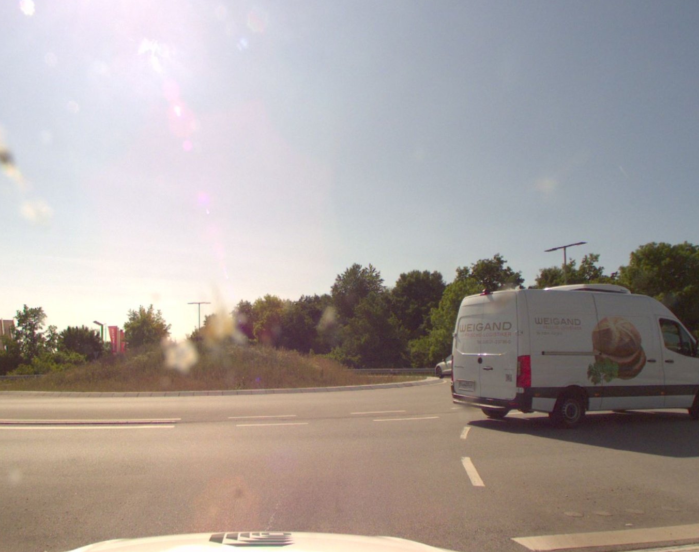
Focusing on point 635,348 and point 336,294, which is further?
point 336,294

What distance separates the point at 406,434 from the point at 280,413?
3754 millimetres

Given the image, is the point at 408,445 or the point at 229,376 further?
the point at 229,376

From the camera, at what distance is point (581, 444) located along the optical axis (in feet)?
27.0

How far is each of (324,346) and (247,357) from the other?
43.7 m

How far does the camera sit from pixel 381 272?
7748 centimetres

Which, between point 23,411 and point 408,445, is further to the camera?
point 23,411

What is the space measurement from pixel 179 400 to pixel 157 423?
16.8 ft

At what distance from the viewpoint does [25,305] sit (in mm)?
54554

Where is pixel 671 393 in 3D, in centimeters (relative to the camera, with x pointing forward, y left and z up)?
(1121, -615, -236)

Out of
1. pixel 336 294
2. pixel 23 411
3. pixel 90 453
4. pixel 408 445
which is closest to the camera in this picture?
pixel 90 453

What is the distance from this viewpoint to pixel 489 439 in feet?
27.7

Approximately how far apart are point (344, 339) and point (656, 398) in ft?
163

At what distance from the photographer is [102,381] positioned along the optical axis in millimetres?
24172

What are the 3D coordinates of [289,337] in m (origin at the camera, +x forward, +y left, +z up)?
(69.92, 8.67, -8.51)

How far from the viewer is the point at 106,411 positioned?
1194 cm

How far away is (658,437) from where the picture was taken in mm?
9129

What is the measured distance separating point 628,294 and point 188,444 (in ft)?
30.0

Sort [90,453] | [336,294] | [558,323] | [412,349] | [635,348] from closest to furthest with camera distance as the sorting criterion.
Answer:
[90,453], [558,323], [635,348], [412,349], [336,294]

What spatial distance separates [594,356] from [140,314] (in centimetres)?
7281

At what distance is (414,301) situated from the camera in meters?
69.0

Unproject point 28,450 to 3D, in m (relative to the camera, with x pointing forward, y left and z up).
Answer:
(6.70, 4.94, -2.62)

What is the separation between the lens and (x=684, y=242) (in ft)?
207
